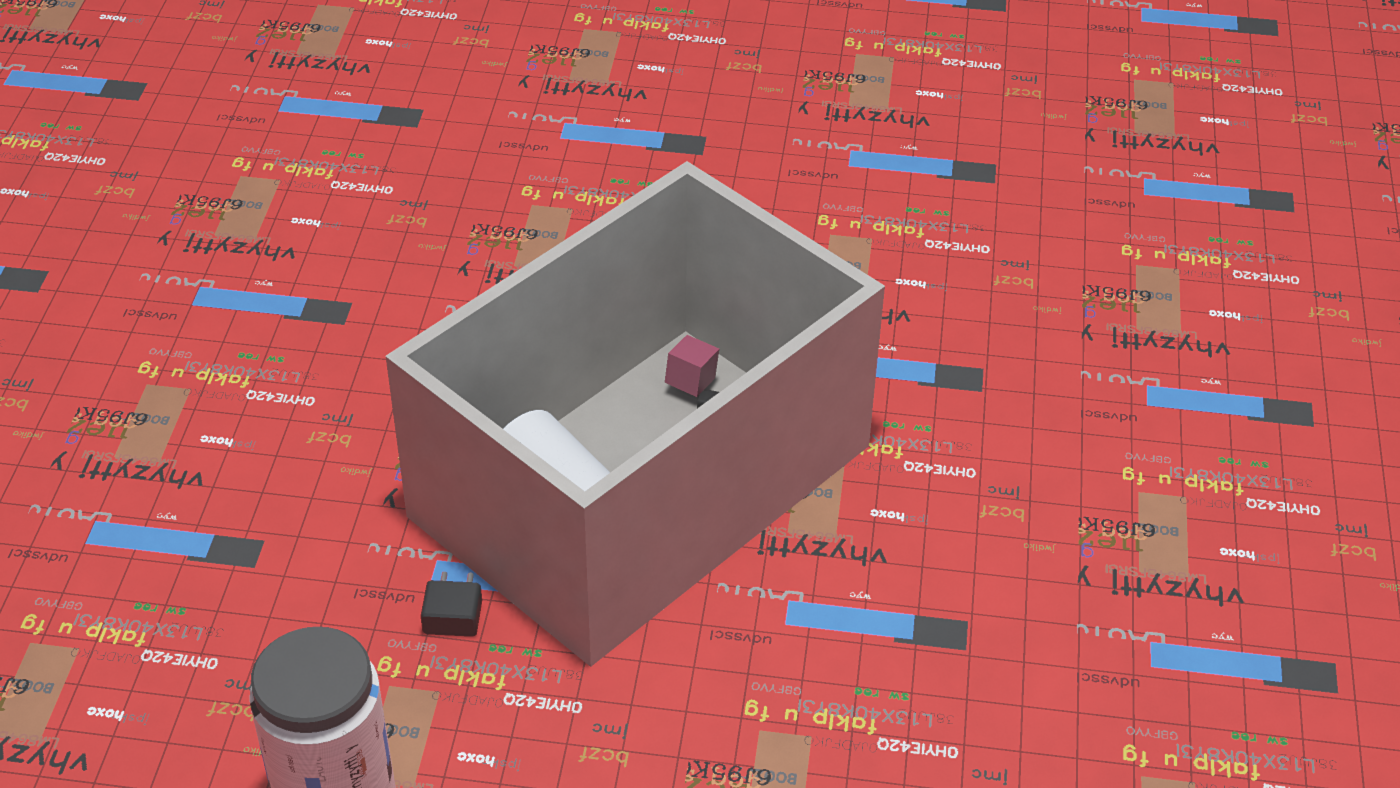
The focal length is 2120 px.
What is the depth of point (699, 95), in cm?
195.8
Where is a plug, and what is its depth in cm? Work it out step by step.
Position in the image: (451, 607)
Edge pixels: (423, 601), (480, 606)
Size in the image = sqrt((480 - 423)**2 + (606 - 601)**2) = 57 px
True size ~ 4.1 cm
Distance from the camera = focal length * true size / size in the image = 2120 * 4.1 / 57 = 152.5 cm
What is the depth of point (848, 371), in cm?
155.6
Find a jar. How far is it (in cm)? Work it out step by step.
Position in the image: (320, 712)
Edge pixels: (254, 722), (381, 702)
Size in the image = sqrt((381 - 254)**2 + (722 - 702)**2) = 129 px
True size ~ 7.9 cm
Distance from the camera = focal length * true size / size in the image = 2120 * 7.9 / 129 = 129.8 cm
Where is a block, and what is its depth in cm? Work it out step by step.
Position in the image: (691, 365)
Edge pixels: (680, 389), (702, 341)
Size in the image = sqrt((702 - 680)**2 + (389 - 341)**2) = 53 px
True size ~ 4.2 cm
Distance from the camera = focal length * true size / size in the image = 2120 * 4.2 / 53 = 168.0 cm
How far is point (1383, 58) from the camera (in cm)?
201.0
